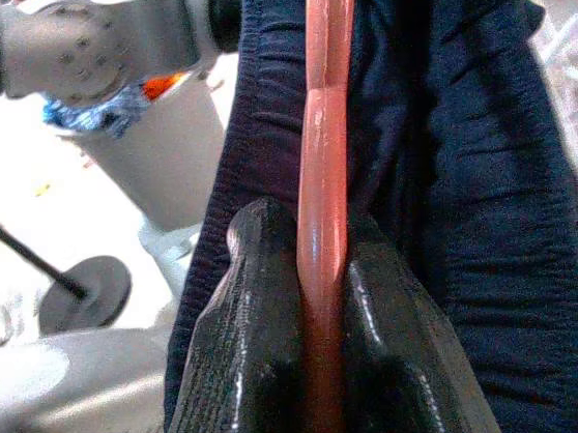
how far between the surface at [167, 257] and the surface at [201, 23]
Write numbers in words. -> Seventy centimetres
Is the surface at [201, 23] nearer to the point the photo was taken from than the surface at [310, 207]? -> No
How far away does the surface at [439, 355] sit from the point where this was shot? Write numbers in words. -> Six centimetres
The surface at [316, 61] and the surface at [246, 358]: which of them is farther from the lens? -> The surface at [316, 61]
